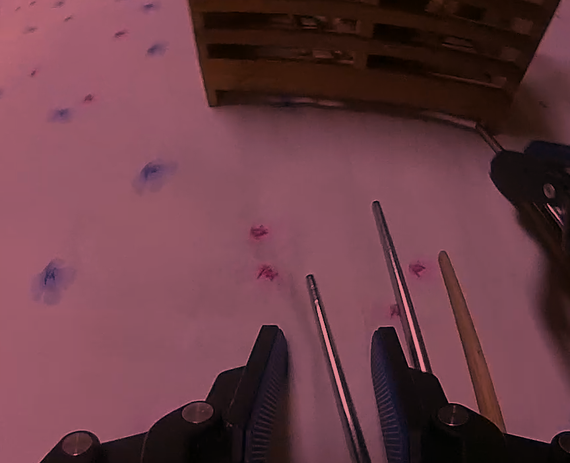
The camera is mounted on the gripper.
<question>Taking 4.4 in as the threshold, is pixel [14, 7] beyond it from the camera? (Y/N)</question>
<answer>Y</answer>
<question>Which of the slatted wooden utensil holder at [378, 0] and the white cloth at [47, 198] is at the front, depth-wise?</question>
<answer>the slatted wooden utensil holder</answer>
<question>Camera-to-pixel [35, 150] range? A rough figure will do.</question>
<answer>7 in</answer>
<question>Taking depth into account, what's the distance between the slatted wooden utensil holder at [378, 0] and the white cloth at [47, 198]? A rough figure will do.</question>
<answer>6 in</answer>
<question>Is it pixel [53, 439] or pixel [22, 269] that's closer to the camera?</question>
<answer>pixel [53, 439]</answer>
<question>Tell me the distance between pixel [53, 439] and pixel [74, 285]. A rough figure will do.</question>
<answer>2 in</answer>
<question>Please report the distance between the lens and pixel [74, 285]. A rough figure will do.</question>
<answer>5 in</answer>
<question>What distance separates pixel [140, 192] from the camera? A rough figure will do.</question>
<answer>6 in</answer>
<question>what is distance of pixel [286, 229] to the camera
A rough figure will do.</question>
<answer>6 in</answer>
